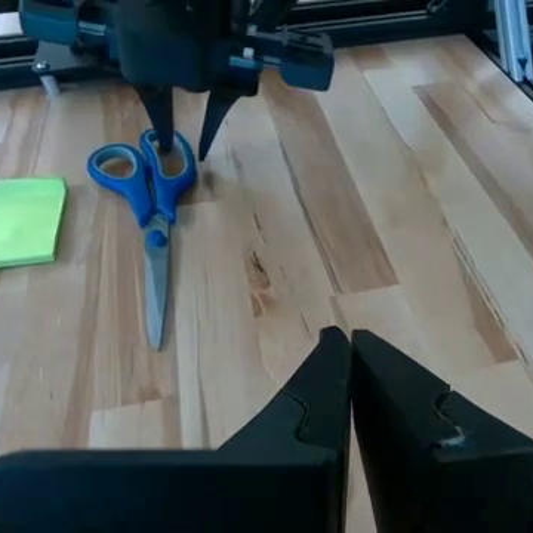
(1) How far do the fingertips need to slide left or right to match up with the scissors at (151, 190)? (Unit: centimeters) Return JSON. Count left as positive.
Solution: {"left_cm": 12.5}
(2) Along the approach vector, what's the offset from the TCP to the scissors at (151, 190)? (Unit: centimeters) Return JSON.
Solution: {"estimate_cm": 23.9}
